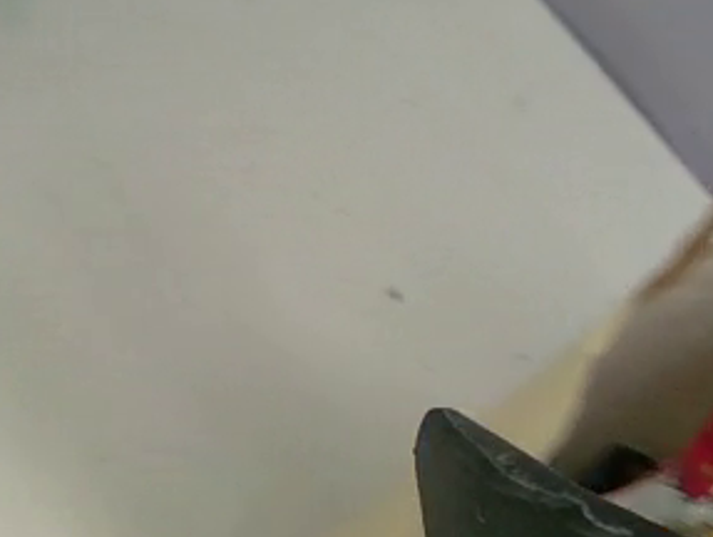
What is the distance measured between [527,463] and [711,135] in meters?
0.549

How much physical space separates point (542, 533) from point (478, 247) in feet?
1.526

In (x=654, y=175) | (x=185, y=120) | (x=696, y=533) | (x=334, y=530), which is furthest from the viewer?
(x=654, y=175)

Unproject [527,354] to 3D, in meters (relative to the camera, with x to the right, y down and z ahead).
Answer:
(0.090, 0.047, 0.546)

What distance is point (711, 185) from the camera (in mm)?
645

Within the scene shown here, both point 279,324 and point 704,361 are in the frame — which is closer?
point 704,361

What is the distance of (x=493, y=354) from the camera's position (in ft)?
1.767

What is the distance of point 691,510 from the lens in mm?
296

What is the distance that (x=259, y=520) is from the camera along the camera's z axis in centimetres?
45.6

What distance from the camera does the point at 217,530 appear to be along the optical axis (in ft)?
1.467

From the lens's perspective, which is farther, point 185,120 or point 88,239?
point 185,120

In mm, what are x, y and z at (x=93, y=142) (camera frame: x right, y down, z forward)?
(-142, -68, 516)

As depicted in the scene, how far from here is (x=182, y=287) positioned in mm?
496

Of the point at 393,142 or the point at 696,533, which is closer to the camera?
the point at 696,533

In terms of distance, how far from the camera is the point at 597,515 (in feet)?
0.346

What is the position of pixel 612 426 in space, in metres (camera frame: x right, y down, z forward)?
(0.074, 0.047, 0.298)

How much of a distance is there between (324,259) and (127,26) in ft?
0.587

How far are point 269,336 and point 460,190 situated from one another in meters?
0.153

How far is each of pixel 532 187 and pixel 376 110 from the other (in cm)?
10.2

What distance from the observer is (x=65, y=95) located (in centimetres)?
52.4

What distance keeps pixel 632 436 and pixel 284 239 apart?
26.0 centimetres

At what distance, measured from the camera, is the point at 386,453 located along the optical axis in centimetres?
49.3

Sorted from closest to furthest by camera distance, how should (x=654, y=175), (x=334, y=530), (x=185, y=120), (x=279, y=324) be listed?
(x=334, y=530)
(x=279, y=324)
(x=185, y=120)
(x=654, y=175)
